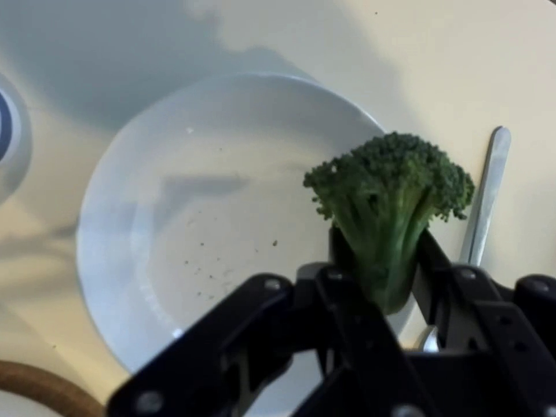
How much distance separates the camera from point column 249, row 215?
About 263 mm.
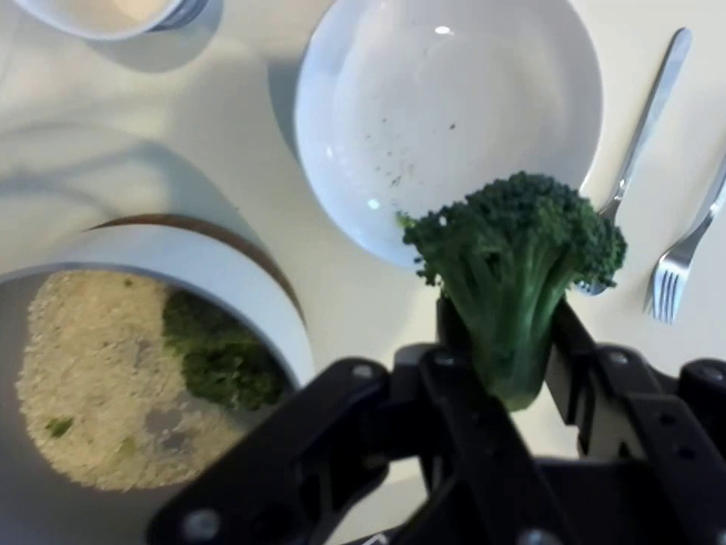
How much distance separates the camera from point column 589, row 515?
About 82 mm.
